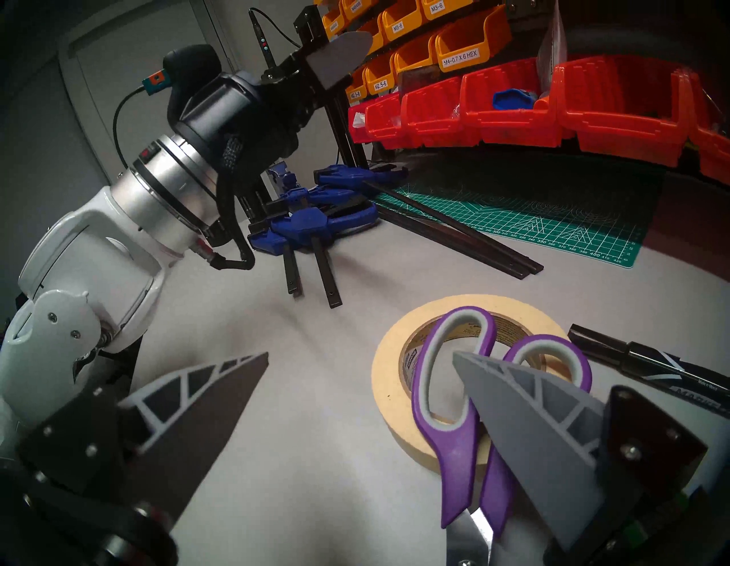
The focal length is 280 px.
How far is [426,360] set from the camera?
0.136m

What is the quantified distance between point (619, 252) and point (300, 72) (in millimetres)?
289

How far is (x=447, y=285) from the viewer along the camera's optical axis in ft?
0.818

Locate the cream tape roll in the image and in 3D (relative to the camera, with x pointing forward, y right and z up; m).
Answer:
(389, 379), at (0.160, 0.017, -0.058)

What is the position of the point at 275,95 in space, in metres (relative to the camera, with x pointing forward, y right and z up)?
(0.172, -0.056, 0.123)

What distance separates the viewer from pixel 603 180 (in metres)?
0.308

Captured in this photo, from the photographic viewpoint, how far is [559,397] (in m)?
0.068

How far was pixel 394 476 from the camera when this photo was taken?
13.7 centimetres

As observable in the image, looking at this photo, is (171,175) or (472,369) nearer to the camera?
(472,369)

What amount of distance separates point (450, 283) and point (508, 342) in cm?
8.6

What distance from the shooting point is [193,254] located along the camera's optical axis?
0.619 m

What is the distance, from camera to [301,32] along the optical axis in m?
0.498

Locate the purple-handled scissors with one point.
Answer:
[446,414]

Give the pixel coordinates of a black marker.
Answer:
(640, 355)

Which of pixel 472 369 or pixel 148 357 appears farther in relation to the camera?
pixel 148 357

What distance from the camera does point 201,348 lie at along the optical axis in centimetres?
29.2

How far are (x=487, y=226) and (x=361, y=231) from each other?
0.586 feet

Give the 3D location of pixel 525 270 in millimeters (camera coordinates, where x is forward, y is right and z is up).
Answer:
(228, 141, 9)

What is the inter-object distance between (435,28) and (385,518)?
59.0cm

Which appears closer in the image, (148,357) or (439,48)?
(148,357)
